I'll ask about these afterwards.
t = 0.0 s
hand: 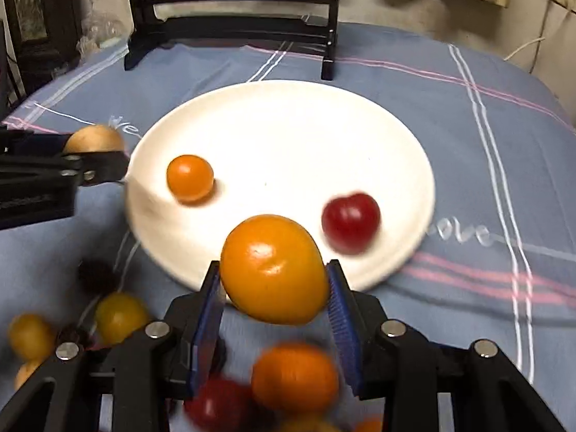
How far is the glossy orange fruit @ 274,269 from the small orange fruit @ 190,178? 0.154 m
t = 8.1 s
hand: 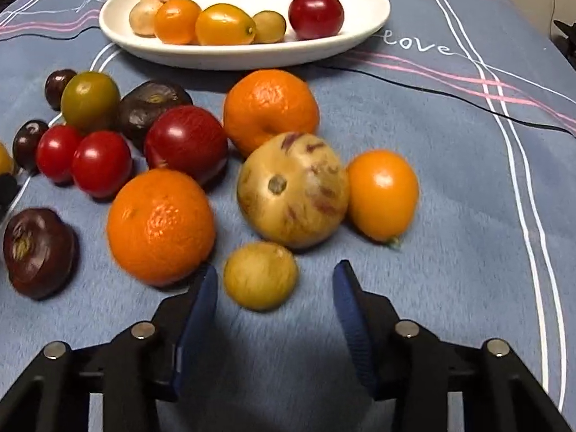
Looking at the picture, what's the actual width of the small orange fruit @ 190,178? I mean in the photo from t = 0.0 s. 0.037 m
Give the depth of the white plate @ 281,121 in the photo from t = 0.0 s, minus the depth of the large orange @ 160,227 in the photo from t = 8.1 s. 0.226 m
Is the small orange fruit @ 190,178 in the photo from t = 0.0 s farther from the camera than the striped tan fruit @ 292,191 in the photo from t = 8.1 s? Yes
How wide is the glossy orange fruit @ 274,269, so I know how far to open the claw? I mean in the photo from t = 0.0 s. 0.038 m
